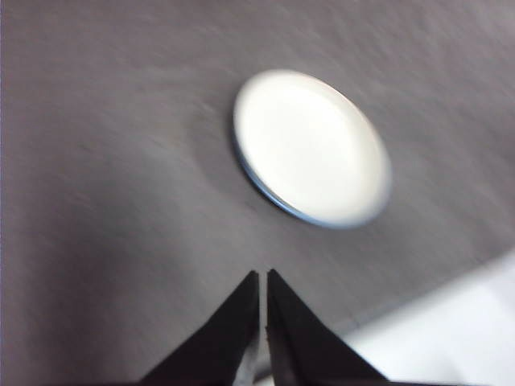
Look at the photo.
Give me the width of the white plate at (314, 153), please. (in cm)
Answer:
24.0
